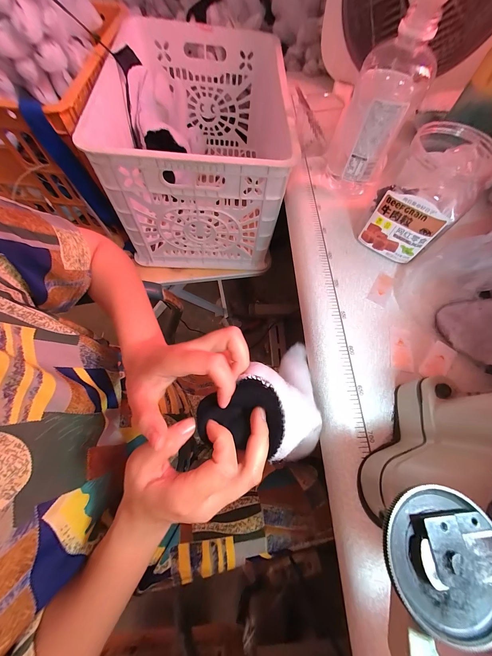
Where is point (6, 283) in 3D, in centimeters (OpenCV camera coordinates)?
(-22.0, -4.0, 22.0)

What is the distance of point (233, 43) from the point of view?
0.536 meters

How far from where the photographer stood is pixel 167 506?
0.168m

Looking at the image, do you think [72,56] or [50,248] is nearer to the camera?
[50,248]

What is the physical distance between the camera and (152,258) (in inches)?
22.56

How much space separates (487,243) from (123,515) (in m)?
0.513

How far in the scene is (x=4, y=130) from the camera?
16.06 inches

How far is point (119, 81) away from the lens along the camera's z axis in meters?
0.460

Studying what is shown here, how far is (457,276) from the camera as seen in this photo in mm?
328

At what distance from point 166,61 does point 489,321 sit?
83.9 centimetres

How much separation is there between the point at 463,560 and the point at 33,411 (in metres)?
0.303

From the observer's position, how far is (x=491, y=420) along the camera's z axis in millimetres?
183

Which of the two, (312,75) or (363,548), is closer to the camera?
(363,548)

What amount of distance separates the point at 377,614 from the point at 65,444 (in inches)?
12.77

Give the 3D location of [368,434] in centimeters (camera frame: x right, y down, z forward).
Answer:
(13.7, 12.0, 26.9)

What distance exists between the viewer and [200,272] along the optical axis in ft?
1.967

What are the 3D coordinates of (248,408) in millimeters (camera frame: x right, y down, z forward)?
(2, 71, 212)

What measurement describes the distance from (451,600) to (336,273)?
32.3 centimetres

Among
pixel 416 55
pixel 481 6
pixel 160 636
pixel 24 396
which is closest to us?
pixel 24 396

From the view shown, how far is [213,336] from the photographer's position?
21.6cm

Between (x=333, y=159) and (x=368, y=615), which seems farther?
(x=333, y=159)

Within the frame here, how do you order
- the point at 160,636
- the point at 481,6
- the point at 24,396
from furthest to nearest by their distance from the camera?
the point at 160,636, the point at 481,6, the point at 24,396

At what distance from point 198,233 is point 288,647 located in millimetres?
1068
